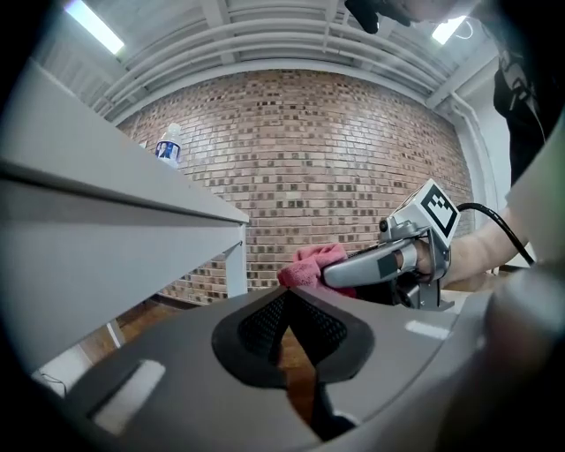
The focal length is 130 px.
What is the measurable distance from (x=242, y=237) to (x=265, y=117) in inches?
42.70

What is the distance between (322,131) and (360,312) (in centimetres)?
119.9

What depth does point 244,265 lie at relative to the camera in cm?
35.5

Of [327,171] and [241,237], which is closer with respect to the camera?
[241,237]

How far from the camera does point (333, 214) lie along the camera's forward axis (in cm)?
91.8

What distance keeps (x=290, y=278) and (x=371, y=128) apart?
1447mm

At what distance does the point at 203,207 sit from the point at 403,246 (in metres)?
0.203

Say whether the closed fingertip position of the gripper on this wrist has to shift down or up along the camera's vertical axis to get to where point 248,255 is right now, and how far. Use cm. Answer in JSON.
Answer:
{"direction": "down", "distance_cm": 18.5}

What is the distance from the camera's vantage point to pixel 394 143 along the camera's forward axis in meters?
0.942

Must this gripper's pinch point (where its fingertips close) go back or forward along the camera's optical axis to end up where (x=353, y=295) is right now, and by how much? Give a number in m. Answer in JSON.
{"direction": "forward", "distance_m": 0.028}

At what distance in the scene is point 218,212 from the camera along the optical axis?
0.148 metres

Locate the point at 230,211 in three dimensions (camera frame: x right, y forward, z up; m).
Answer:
(-0.088, 0.205, 0.017)

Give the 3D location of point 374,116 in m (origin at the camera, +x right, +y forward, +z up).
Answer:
(0.868, 0.949, 1.025)

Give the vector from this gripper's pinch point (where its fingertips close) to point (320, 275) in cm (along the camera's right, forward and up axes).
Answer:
(3.0, 2.7, -0.6)

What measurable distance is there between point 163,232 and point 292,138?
1094 millimetres

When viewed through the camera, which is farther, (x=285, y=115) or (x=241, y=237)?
(x=285, y=115)

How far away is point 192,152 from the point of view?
0.923m

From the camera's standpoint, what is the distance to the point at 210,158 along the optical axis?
923 mm

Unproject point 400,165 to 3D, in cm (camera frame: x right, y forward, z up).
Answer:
(104.4, 93.6, 51.4)

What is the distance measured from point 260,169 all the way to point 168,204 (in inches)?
37.17

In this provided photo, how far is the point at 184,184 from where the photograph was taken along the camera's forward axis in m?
0.078

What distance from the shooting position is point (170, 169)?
0.060m

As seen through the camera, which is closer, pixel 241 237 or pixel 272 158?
pixel 241 237

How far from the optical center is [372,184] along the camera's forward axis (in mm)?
928

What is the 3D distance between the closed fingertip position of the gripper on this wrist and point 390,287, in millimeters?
138
